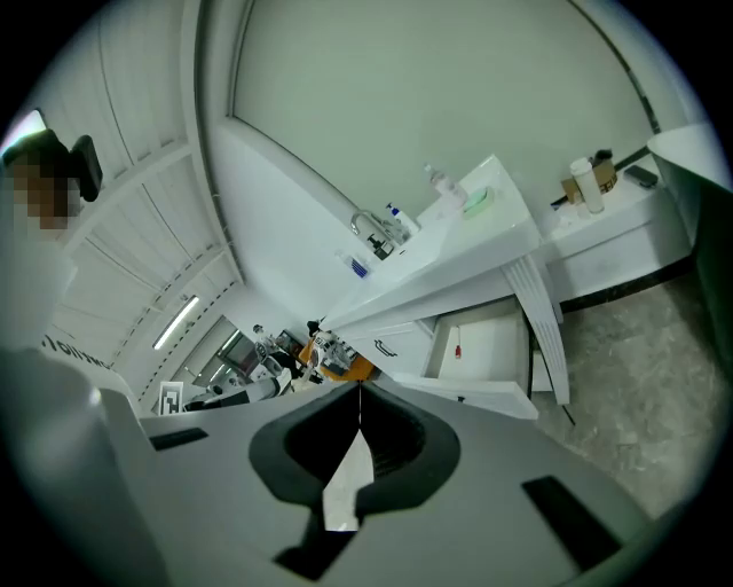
Prompt: Is the distance from the camera to the point at (282,281) greater than the distance to the open drawer? True or false?
Response: True.

Prompt: Depth of the point at (435,311) from the viewer?
Response: About 16.3 inches.

Prompt: Which one is closer to the lens, the point at (347,204) or the point at (226,296), in this image?
Response: The point at (347,204).

